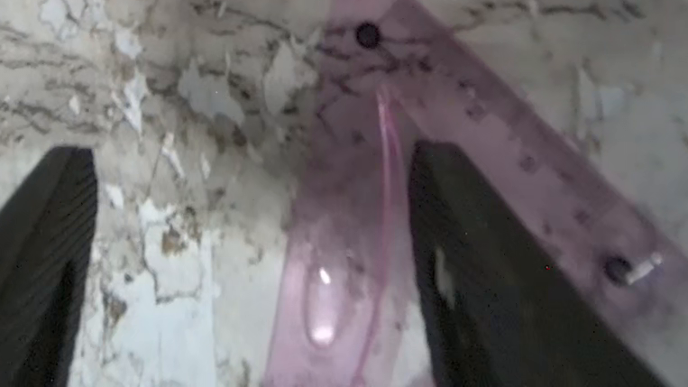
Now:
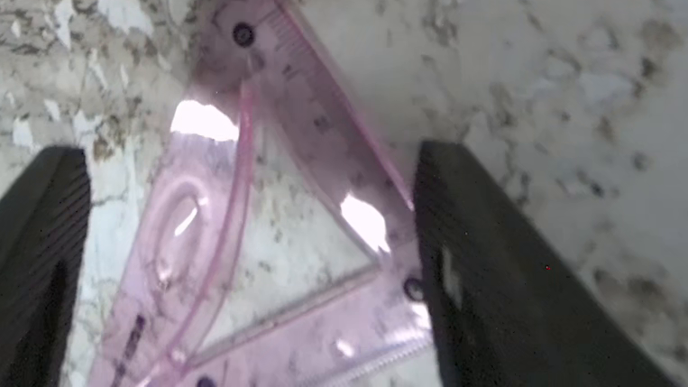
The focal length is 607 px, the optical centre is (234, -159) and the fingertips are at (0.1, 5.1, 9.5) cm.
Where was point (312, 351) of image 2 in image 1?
out of view
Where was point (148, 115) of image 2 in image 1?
[232, 208]
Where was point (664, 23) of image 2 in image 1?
out of view
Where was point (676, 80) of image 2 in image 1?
out of view
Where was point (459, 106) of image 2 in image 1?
[598, 225]
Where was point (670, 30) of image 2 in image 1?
out of view
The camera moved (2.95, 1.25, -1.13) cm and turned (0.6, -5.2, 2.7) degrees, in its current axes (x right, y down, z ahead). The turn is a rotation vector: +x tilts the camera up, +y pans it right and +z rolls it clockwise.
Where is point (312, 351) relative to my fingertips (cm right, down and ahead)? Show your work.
In image 1: out of view, so can't triangulate
Depth ~ 11.0 cm
Right of the camera ~ 1.4 cm
Down from the camera ~ 8.6 cm
From the fingertips = (right, down, depth) - fingertips = (1.4, 8.6, 11.0) - (0.1, 5.1, 9.5) = (1.3, 3.5, 1.5) cm
Between the fingers? no
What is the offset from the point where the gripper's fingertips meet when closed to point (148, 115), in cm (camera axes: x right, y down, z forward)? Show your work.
In image 1: (232, 208)
Lens distortion: small
Without the rotation = (232, 208) rotated by (-0.6, 5.2, -2.7) degrees = (305, 217)
Parallax in x = 305 - 148 = 157 px
Pixels from centre = 305 - 234 = 71 px
Depth = (focal length * move right - pixels from centre * move ahead) / parallax = (607 * 2.95 - 71 * (-1.13)) / 157 = (1790.65 - (-80.23)) / 157 = 1870.88 / 157 = 11.9 cm
Right of the camera ~ -1.7 cm
Down from the camera ~ 5.0 cm
From the fingertips = (right, down, depth) - fingertips = (-1.7, 5.0, 11.9) - (0.1, 5.1, 9.5) = (-1.8, -0.1, 2.4) cm
Between the fingers? no
